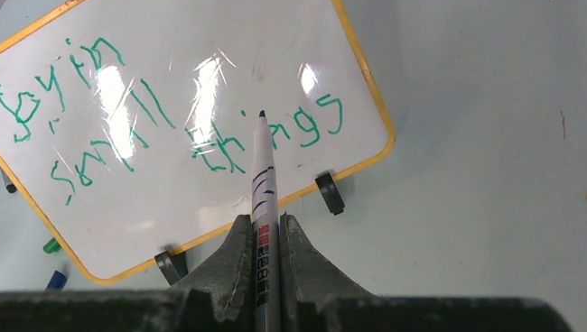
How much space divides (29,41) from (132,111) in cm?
9.1

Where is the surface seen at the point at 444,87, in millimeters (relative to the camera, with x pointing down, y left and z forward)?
(-68, -131, 349)

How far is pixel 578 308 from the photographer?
9.88 inches

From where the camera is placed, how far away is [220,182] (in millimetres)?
316

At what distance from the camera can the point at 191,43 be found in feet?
0.917

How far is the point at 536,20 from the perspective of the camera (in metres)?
0.351

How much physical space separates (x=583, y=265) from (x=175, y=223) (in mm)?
300

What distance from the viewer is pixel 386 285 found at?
0.952 ft

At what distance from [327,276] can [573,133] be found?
0.296 metres

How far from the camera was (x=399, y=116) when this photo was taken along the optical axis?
35.0 centimetres

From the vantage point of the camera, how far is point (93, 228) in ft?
1.095

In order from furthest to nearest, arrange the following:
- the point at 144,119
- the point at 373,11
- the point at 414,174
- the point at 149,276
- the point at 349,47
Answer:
the point at 373,11
the point at 149,276
the point at 414,174
the point at 144,119
the point at 349,47

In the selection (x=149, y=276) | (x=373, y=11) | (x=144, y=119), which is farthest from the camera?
(x=373, y=11)

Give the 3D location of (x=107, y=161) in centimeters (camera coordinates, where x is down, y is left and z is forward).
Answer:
(-0.4, 15.5, 31.5)

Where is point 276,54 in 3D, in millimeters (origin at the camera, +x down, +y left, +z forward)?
(-79, 12, 279)

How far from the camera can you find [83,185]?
1.058 ft

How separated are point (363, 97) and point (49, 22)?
239 mm

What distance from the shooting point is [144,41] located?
28.1cm

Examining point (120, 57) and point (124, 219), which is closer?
point (120, 57)

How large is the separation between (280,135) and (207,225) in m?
0.102

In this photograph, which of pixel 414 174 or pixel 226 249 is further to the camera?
pixel 414 174

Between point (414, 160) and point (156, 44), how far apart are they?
22.1 cm

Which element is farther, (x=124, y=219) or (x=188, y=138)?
(x=124, y=219)
